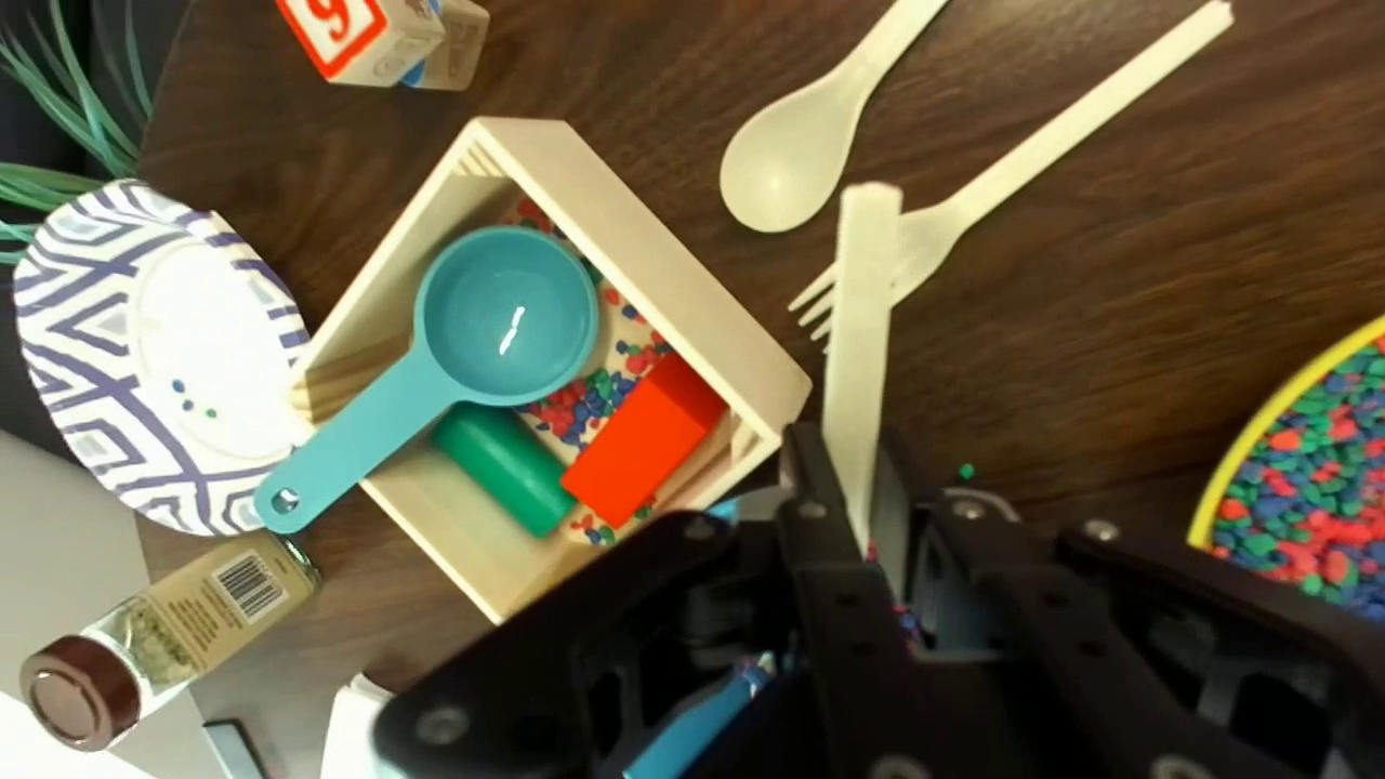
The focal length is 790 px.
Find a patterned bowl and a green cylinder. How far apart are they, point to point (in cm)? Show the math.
Patterned bowl: pixel (206, 315), depth ≈ 35.7 cm
Green cylinder: pixel (503, 467), depth ≈ 30.5 cm
Offset across the image ≈ 15.9 cm
Depth offset = 35.7 - 30.5 = 5.2 cm
Total distance = sqrt(offset across the image^2 + depth offset^2) = sqrt(15.9^2 + 5.2^2) = 16.7 cm
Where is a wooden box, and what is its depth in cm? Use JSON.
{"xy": [646, 254], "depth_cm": 25.7}
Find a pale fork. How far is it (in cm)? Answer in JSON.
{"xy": [1000, 179], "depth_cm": 24.6}
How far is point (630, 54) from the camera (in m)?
0.273
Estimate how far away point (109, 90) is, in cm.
88.6
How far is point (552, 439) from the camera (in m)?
0.322
